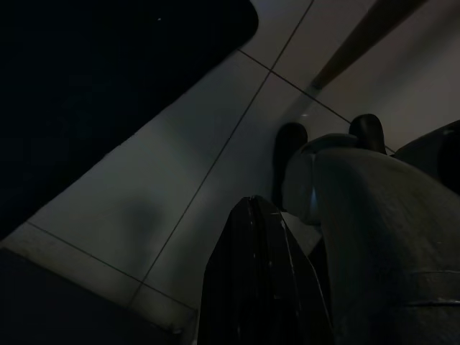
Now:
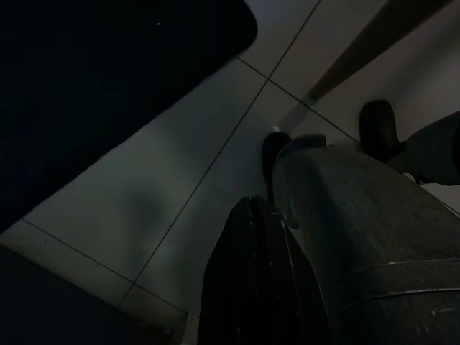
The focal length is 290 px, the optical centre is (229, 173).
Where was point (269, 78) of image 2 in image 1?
[272, 70]
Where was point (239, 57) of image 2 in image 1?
[241, 49]
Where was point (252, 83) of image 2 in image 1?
[255, 75]
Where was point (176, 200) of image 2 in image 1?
[182, 197]
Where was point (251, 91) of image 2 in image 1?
[254, 84]
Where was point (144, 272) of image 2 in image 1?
[151, 271]
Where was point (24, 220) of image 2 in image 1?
[28, 223]
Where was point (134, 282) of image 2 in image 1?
[142, 281]
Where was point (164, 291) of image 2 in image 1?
[173, 290]
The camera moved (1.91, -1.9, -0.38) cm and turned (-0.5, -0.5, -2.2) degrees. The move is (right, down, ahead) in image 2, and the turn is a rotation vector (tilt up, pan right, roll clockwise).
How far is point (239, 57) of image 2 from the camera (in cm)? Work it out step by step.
Same point in image 1: (241, 49)
Lens distortion: small
Corrected for the turn = (241, 49) rotated by (0.5, 0.5, 2.2) degrees = (248, 47)
Shift in y = 47 - 57 = -10 px
Pixels from centre = 47 - 173 = -126 px
Depth = (focal length * move down - pixels from centre * move ahead) / shift = (290 * (-1.9) - (-126) * (-0.38)) / (-10) = (-551 - 47.88) / (-10) = -598.88 / (-10) = 59.9 cm
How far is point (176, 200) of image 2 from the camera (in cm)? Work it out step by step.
Same point in image 1: (182, 197)
Lens distortion: small
Corrected for the turn = (182, 197) rotated by (0.5, 0.5, 2.2) degrees = (184, 193)
Shift in x = 184 - 176 = 8 px, too small to triangulate
Estimated depth ≈ 68.1 cm
